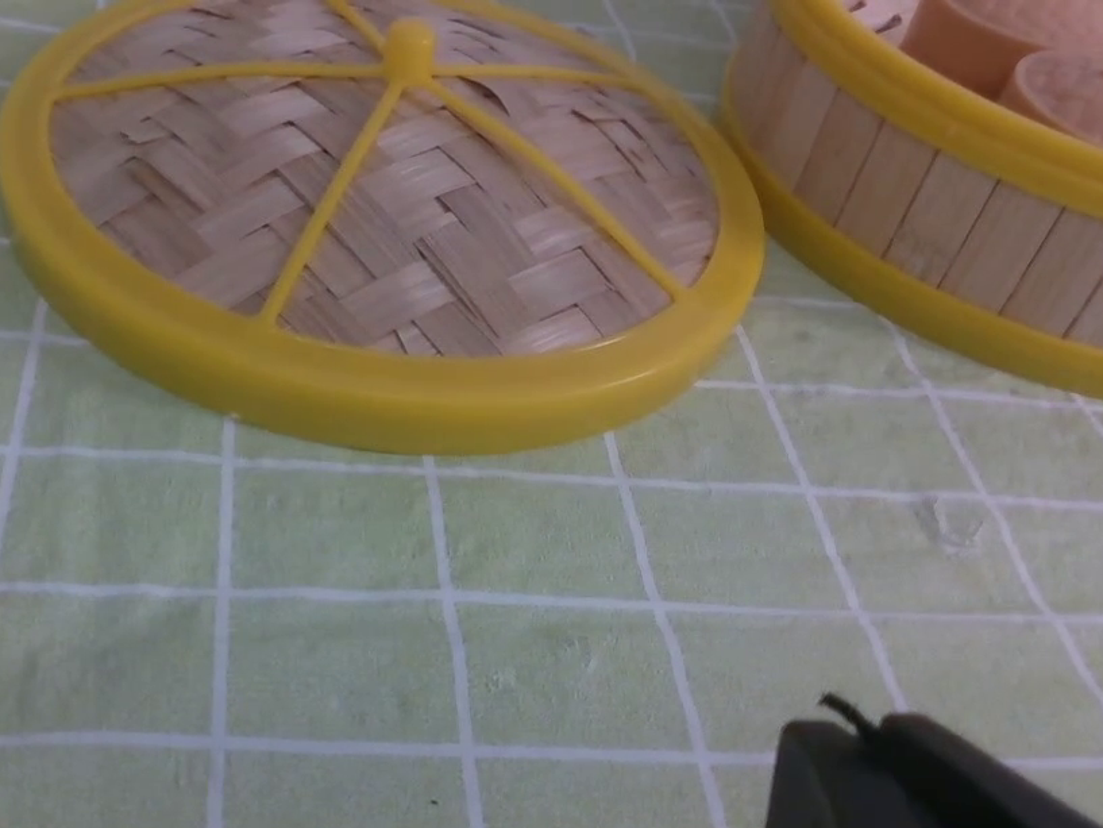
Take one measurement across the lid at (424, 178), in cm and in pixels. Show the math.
True size ~ 18.4 cm
Edges: (61, 178), (708, 178)
Size in the image = 708 - 61 = 647 px
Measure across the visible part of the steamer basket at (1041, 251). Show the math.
True size ~ 6.5 cm
Edges: (923, 336), (1042, 127)
Size in the image = sqrt((1042 - 923)**2 + (336 - 127)**2) = 241 px
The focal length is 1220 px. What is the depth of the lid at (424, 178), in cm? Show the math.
Depth = focal length * true size / size in the image = 1220 * 18.4 / 647 = 34.7 cm
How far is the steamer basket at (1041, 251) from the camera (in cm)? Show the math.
Depth = focal length * true size / size in the image = 1220 * 6.5 / 241 = 32.9 cm
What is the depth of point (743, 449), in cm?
30.9
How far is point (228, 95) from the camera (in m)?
0.331
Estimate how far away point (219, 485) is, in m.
0.271
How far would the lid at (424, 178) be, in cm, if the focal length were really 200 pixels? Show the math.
Depth = focal length * true size / size in the image = 200 * 18.4 / 647 = 5.7 cm
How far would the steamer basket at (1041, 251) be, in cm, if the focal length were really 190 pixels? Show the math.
Depth = focal length * true size / size in the image = 190 * 6.5 / 241 = 5.1 cm
